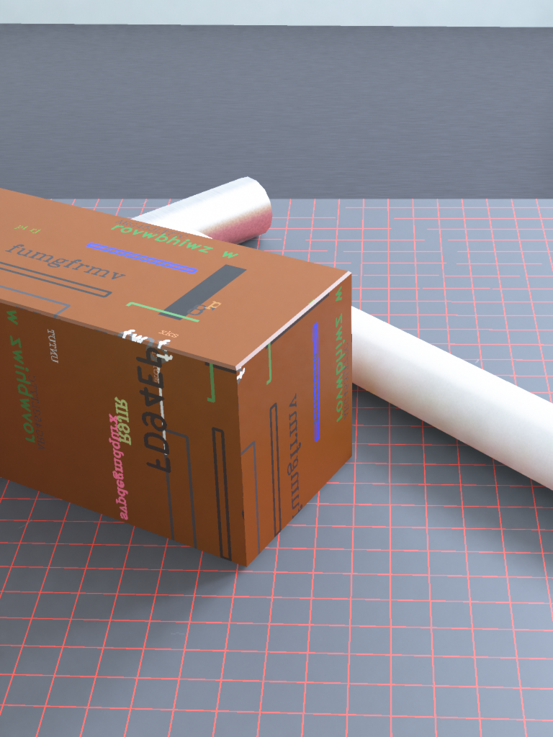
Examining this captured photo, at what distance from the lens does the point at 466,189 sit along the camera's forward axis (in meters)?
2.512

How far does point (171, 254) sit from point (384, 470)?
101 mm

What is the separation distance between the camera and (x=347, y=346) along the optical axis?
0.436 metres

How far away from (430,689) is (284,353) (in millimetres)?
104

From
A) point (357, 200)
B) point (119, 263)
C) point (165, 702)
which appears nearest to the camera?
point (165, 702)

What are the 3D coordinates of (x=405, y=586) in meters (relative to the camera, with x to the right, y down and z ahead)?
(0.038, 0.065, 0.403)

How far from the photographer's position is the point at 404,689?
0.366m

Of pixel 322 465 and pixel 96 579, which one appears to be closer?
pixel 96 579

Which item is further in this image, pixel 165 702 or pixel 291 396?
pixel 291 396

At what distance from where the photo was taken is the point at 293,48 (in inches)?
128.33

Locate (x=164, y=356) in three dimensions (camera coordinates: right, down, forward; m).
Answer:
(-0.032, -0.003, 0.388)

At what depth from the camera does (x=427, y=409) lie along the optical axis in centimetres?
46.2

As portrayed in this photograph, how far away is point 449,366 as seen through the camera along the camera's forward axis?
1.514 ft

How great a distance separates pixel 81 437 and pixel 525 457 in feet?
0.462

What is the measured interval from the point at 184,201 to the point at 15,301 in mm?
183

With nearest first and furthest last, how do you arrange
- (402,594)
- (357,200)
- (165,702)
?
(165,702), (402,594), (357,200)

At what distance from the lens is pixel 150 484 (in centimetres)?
41.7

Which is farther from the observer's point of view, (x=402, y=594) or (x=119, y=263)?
(x=119, y=263)

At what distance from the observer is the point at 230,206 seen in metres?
0.588

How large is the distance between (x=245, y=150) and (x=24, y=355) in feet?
7.638

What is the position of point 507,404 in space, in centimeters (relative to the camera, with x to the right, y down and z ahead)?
(7.5, 1.2, 44.2)

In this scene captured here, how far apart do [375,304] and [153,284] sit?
15.6 centimetres

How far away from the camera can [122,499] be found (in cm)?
42.8
